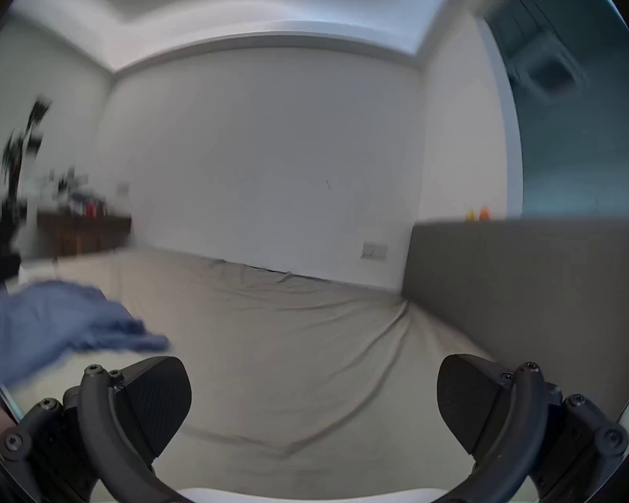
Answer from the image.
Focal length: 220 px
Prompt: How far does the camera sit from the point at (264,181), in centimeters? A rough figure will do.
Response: about 142 centimeters

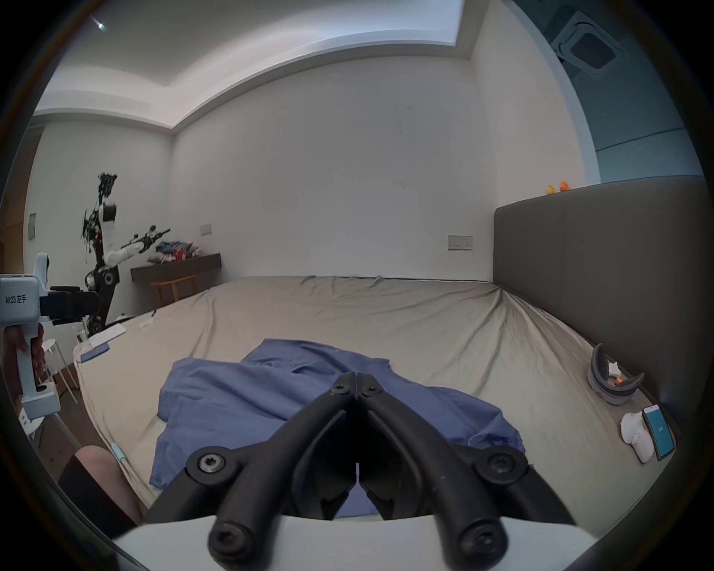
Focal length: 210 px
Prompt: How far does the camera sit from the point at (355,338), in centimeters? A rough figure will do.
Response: about 62 centimeters

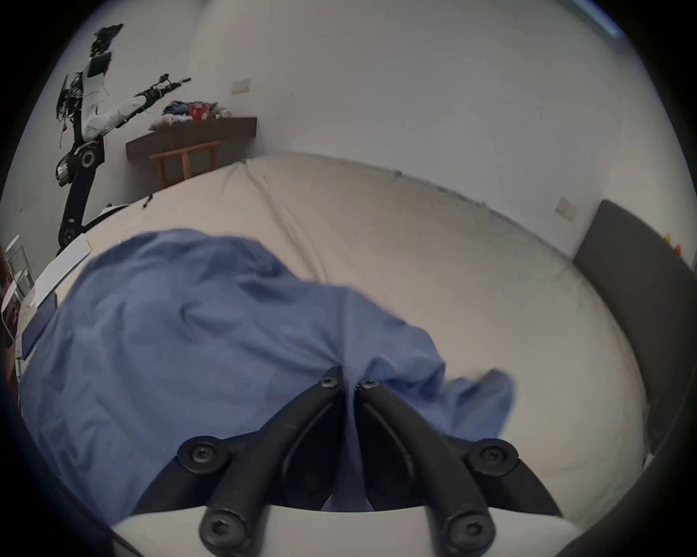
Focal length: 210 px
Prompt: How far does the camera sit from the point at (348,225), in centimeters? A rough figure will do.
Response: about 39 centimeters

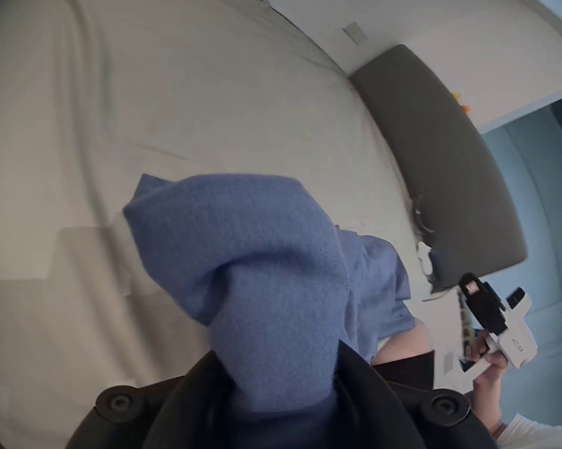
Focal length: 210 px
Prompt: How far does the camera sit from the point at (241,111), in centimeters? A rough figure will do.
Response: about 26 centimeters

